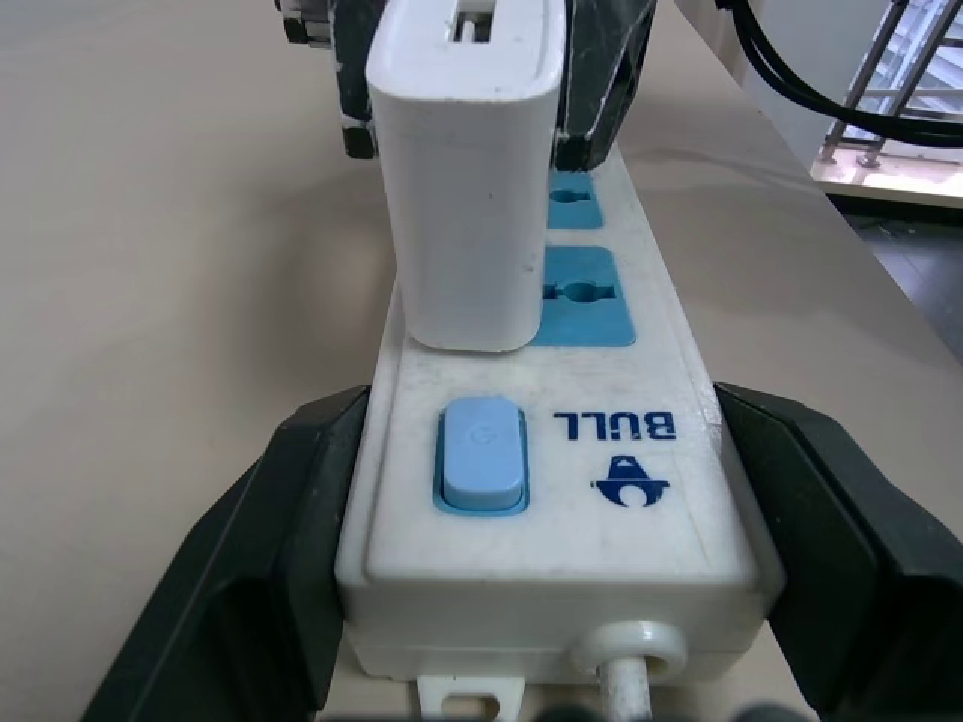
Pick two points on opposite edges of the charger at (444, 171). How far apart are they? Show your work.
Actual size ≈ 2.2 cm
Edge pixels: (382, 167), (549, 178)
Size in pixels = √((549 - 382)² + (178 - 167)²) = 167 px
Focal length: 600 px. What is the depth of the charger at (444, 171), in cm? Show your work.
Distance = focal length · actual size / size in pixels = 600 · 2.2 / 167 = 7.9 cm
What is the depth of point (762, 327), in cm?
16.7
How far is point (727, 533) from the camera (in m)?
0.076
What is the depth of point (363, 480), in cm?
8.4
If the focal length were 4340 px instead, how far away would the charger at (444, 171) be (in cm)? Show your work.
Distance = focal length · actual size / size in pixels = 4340 · 2.2 / 167 = 57.2 cm
